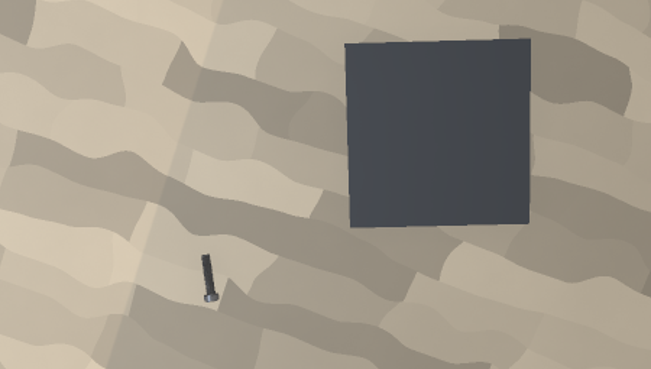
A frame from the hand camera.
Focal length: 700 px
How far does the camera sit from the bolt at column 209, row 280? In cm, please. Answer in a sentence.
Along the camera's viewing axis, the bolt at column 209, row 280 is 36.8 centimeters out.
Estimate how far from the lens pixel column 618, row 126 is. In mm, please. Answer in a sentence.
Seen from the camera, pixel column 618, row 126 lies at a depth of 354 millimeters.
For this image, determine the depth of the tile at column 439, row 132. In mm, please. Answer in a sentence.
Measured from the camera, the tile at column 439, row 132 is 356 millimeters away.
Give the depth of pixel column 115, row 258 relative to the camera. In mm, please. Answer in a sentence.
Looking through the camera, pixel column 115, row 258 is about 377 millimeters away.
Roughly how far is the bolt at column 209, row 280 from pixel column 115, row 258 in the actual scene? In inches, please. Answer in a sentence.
The straight-line distance between the bolt at column 209, row 280 and pixel column 115, row 258 is 2.1 inches.
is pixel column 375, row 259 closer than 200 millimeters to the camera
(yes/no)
No.
